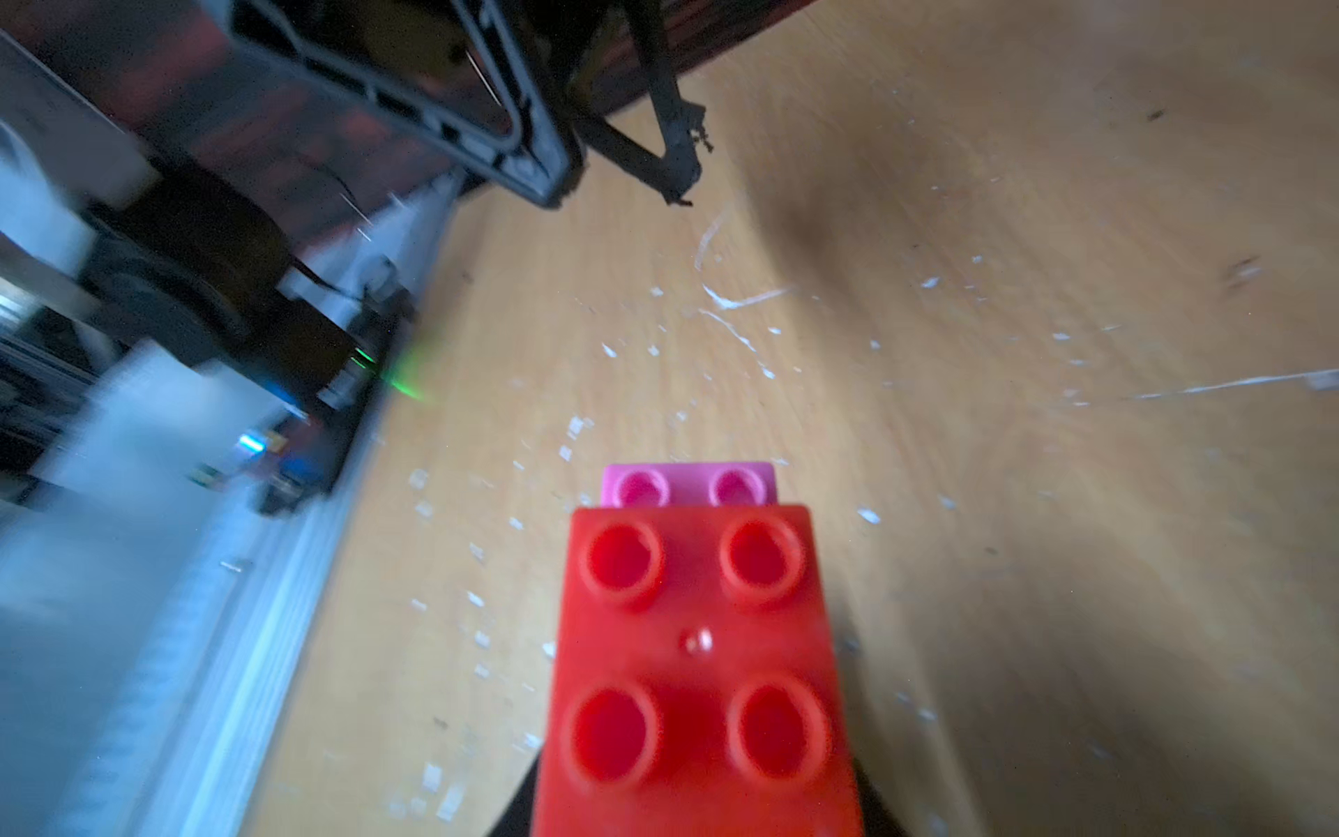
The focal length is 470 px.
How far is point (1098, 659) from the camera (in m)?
0.12
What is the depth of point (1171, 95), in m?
0.21
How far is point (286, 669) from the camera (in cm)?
23.6
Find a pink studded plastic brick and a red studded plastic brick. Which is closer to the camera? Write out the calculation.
Pink studded plastic brick: at (681, 483), depth ≈ 8.0 cm
Red studded plastic brick: at (722, 635), depth ≈ 6.0 cm
Comparison: 6.0 < 8.0
Closer: red studded plastic brick
